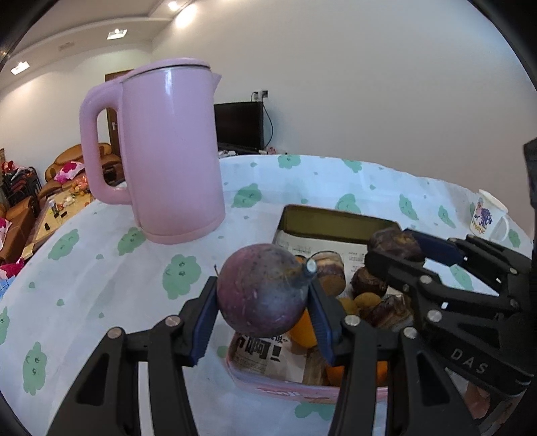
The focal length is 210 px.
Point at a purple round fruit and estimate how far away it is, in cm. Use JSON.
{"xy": [261, 288], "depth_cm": 8.6}
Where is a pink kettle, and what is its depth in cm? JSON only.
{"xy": [163, 102], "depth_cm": 16.8}
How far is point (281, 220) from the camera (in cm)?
22.8
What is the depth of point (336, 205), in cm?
34.0
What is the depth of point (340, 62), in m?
0.992
